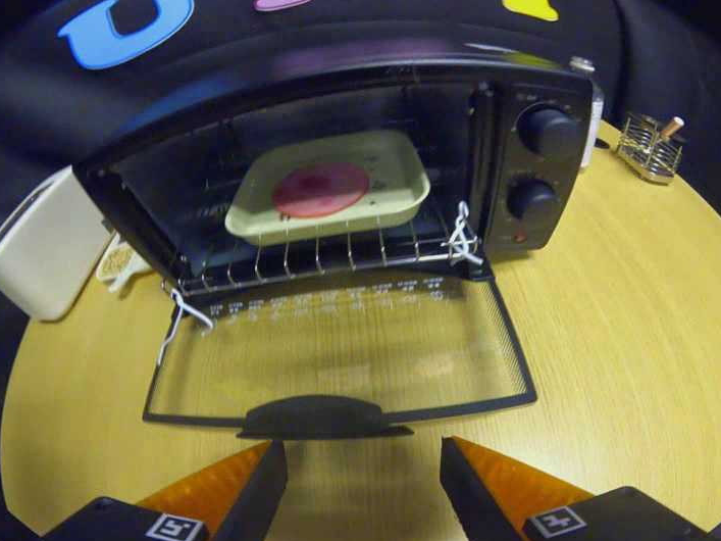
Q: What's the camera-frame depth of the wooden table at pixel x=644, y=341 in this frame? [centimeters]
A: Approximately 20.5 cm.
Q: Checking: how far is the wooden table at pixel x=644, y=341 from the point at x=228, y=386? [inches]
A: Around 14.2 in, point to point.
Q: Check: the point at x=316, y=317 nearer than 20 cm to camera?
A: No.
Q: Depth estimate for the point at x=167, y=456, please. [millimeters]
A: Somewhere near 201 mm.
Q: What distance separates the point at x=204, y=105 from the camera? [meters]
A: Maybe 0.145 m.
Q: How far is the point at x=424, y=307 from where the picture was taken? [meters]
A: 0.267 m or so.
